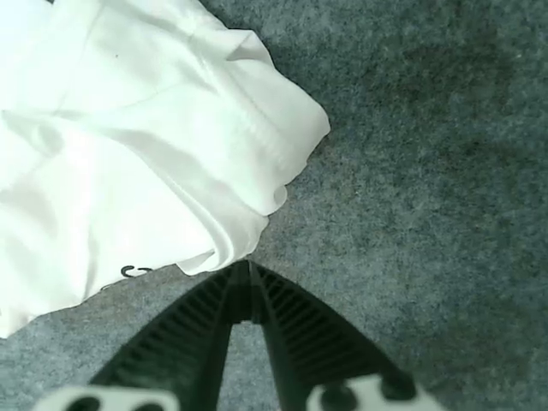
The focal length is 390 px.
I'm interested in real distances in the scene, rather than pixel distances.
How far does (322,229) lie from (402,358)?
92mm

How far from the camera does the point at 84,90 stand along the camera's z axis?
0.512 feet

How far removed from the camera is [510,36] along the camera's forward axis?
0.576 ft

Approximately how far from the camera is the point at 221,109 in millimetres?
154

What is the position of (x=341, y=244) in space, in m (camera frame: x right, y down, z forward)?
(0.036, 0.020, 0.206)

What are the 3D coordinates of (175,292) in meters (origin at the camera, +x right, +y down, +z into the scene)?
(-0.054, 0.048, 0.217)

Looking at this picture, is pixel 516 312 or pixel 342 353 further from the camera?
pixel 516 312

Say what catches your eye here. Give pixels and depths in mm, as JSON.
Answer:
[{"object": "white shirt", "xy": [129, 145], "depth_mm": 154}, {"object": "grey table", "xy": [428, 170], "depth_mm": 195}]

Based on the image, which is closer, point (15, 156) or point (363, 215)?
point (15, 156)

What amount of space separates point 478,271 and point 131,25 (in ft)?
0.679

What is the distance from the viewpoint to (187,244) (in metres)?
0.165

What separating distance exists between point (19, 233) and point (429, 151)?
192 mm

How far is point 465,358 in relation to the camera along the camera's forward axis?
22.4cm

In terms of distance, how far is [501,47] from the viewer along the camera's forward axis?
0.581ft

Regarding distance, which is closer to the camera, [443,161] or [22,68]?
[22,68]

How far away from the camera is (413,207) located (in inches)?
7.88

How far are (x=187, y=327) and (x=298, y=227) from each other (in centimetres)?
11.3

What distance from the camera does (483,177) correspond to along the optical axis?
19.5 centimetres
